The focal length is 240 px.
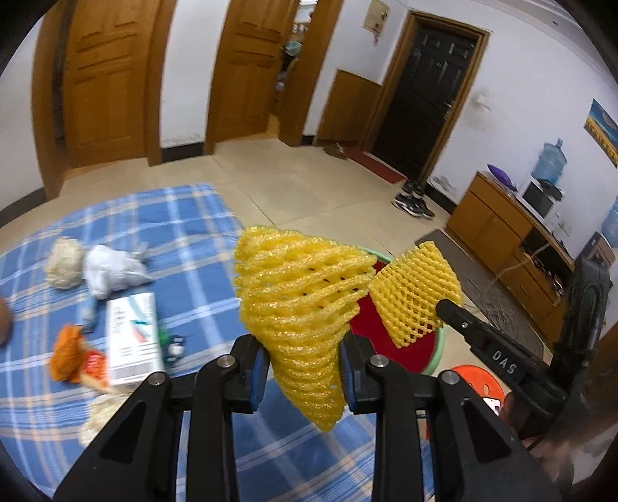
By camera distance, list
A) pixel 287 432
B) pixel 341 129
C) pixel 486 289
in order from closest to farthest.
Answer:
pixel 287 432
pixel 486 289
pixel 341 129

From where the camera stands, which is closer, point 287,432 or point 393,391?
point 393,391

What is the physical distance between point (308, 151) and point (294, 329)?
2335 millimetres

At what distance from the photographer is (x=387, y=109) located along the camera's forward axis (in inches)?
91.08

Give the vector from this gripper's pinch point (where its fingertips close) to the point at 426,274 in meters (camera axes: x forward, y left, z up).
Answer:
(0.062, -0.108, 0.018)

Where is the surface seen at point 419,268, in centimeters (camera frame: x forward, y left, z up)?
(19.7, -10.2, -1.2)

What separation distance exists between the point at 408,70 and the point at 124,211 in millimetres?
2988

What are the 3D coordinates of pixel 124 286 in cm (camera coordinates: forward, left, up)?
(20.0, 19.7, -3.3)

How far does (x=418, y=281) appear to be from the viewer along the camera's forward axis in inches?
7.66

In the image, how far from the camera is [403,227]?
1567mm

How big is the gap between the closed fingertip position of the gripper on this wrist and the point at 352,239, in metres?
1.21

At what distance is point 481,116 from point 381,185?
1.28 metres

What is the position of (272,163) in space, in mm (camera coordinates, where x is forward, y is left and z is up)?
(1778, 263, 730)

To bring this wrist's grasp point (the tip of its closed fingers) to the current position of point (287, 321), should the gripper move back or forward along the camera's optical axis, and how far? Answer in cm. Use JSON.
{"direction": "back", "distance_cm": 5.3}

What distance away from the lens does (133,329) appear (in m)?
0.15

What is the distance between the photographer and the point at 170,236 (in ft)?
0.91

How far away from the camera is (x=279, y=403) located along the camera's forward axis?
0.18 metres

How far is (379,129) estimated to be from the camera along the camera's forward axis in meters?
2.51

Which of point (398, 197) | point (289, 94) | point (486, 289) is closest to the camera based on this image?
point (486, 289)

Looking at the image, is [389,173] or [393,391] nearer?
[393,391]

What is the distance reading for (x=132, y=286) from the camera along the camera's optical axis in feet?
0.70

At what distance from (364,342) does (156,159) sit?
1.87m

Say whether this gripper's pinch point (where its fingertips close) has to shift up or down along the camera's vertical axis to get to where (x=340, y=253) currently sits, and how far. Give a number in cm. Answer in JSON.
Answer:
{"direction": "up", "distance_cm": 3.5}

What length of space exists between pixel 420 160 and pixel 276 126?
5.591 feet

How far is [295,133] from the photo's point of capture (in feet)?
6.90

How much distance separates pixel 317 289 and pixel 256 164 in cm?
181.4

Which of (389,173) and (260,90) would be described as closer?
(260,90)
